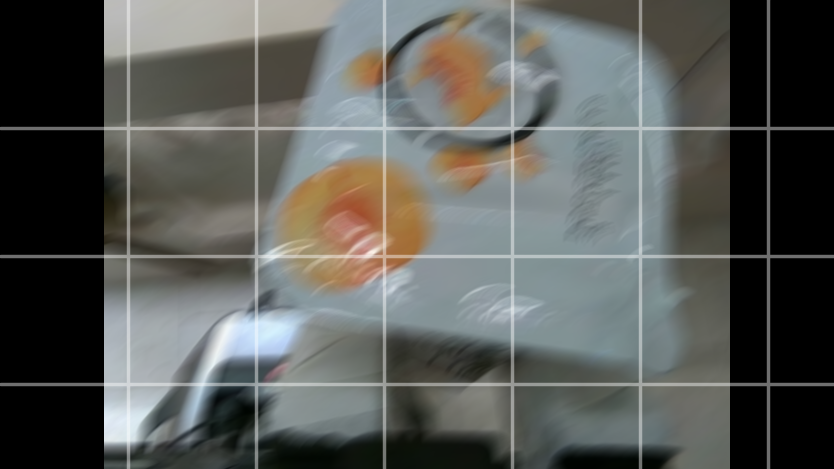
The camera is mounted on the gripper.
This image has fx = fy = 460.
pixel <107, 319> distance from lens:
47.4 inches.
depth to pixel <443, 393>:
45.8 inches.
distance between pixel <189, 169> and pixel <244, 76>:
18.5 inches.
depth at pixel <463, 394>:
44.7 inches.
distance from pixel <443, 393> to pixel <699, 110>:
32.6 inches.
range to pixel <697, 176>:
30.7 inches.
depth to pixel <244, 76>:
13.2 inches.
